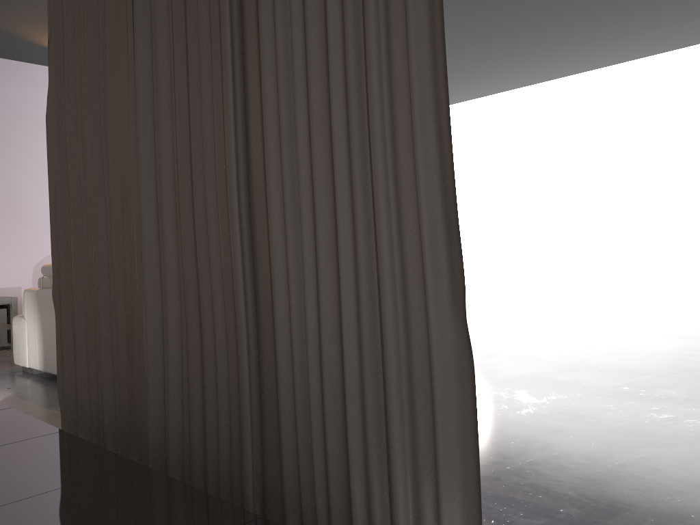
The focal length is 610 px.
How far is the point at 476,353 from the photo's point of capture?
15.3 feet

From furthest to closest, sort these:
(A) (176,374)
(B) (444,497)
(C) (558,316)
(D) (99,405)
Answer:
1. (C) (558,316)
2. (D) (99,405)
3. (A) (176,374)
4. (B) (444,497)

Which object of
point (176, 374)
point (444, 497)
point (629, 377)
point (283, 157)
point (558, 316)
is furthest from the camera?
point (558, 316)

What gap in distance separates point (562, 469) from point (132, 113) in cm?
194

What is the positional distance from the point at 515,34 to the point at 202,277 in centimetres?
552

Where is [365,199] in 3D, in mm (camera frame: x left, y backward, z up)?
(-32, -1250, 69)

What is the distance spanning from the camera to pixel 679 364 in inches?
154

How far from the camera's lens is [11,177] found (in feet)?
20.5

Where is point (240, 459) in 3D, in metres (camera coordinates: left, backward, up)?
(0.28, -1.55, -0.58)

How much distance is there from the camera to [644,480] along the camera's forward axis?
2.07 m

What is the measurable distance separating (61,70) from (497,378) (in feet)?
9.61

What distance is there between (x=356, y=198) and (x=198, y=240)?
61 centimetres

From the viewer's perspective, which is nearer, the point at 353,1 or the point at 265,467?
the point at 353,1

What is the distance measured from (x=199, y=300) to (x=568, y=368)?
3016mm

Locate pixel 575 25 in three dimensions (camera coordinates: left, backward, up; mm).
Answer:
(-2269, -6098, 2084)

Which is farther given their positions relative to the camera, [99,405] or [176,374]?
[99,405]

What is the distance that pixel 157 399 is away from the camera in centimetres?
184

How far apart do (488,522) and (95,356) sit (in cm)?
142

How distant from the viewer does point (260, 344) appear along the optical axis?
1.50 m

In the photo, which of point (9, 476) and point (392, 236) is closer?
point (392, 236)

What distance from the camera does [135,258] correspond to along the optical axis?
190 cm

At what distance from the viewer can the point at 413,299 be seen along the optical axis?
1156 mm

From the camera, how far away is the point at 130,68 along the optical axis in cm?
192
